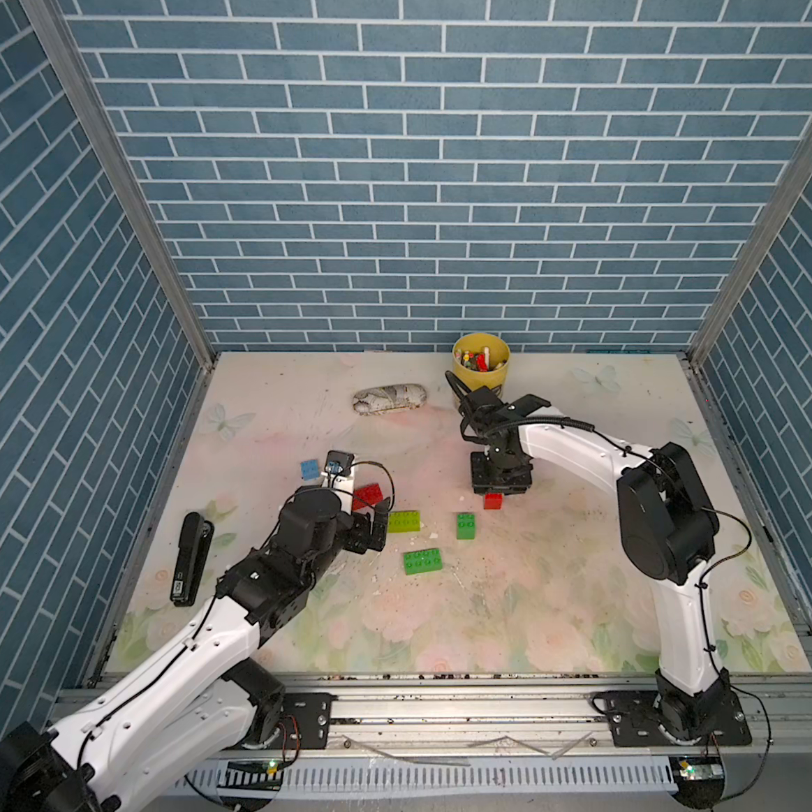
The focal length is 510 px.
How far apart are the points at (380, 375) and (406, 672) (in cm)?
64.1
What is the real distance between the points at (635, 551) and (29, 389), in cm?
82.8
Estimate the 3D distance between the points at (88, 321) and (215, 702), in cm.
62.3
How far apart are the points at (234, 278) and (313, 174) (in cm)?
30.7
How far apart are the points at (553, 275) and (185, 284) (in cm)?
79.2
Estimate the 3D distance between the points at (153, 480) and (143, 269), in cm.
42.5
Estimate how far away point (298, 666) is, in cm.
80.7
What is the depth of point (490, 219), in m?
0.996
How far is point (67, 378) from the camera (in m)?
0.794
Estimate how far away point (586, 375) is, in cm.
121.3
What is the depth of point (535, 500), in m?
1.000
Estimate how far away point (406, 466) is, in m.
1.054
